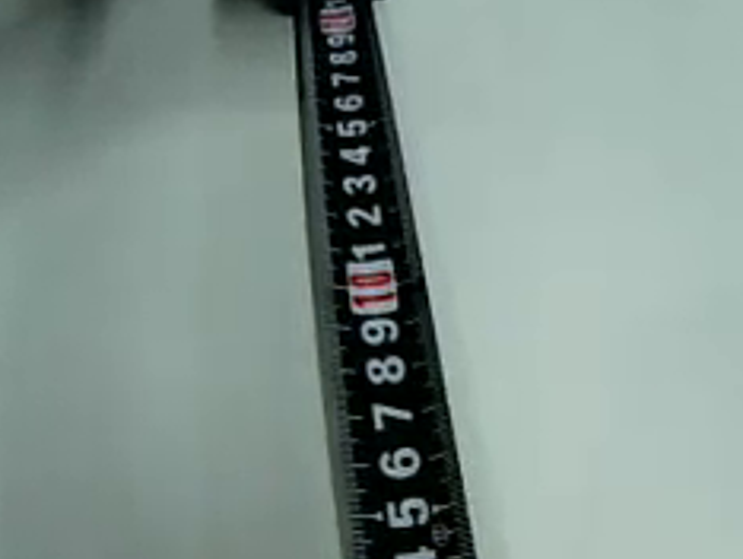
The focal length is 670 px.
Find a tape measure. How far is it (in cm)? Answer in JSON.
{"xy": [408, 547], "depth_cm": 11.6}
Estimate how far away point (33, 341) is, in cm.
15.7
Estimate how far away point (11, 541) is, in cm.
13.8
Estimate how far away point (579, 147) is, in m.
0.172
